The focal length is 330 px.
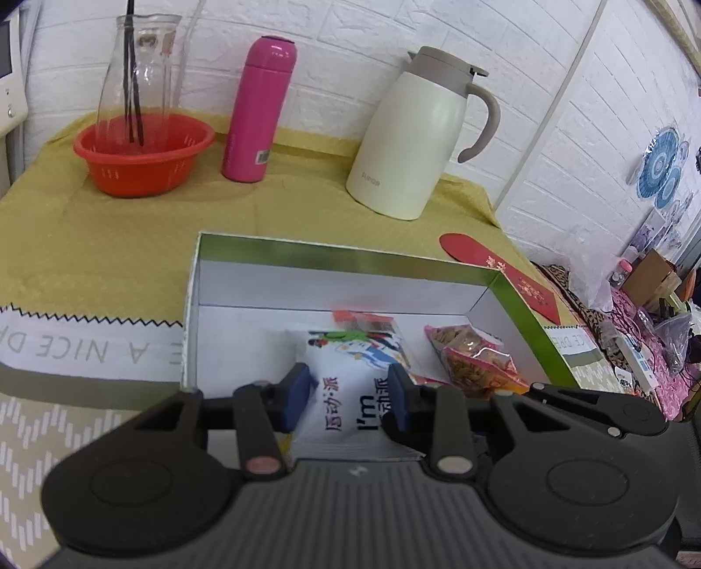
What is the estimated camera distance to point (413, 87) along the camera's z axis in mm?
370

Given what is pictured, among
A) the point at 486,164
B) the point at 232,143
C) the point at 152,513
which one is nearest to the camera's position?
the point at 152,513

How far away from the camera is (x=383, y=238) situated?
0.42 metres

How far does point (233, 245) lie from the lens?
0.20 meters

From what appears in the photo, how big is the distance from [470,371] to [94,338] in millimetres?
283

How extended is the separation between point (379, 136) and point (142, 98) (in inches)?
12.42

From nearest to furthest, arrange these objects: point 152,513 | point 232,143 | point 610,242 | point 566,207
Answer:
point 152,513 < point 232,143 < point 566,207 < point 610,242

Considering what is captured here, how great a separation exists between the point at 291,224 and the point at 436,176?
0.23 meters

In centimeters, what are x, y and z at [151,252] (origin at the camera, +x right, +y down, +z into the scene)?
(-18.9, -3.5, 24.9)

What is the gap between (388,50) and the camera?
39.8 centimetres

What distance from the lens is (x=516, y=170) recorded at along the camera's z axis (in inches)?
24.62

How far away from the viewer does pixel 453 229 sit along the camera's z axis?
1.748 feet

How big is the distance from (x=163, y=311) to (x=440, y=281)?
23.7cm

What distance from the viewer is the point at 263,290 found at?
238 mm

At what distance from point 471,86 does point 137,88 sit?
1.363 ft

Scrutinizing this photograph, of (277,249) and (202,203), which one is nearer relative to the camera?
(277,249)

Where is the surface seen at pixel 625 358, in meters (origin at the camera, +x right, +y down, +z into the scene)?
(0.703, 0.180, 0.643)

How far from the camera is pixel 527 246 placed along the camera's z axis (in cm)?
81.9

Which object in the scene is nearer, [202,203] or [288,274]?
[288,274]

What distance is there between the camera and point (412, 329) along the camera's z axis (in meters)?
0.30

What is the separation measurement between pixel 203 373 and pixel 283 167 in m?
0.36

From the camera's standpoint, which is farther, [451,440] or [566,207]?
[566,207]

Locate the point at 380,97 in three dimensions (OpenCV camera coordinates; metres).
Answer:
(0.032, -0.307, 0.454)
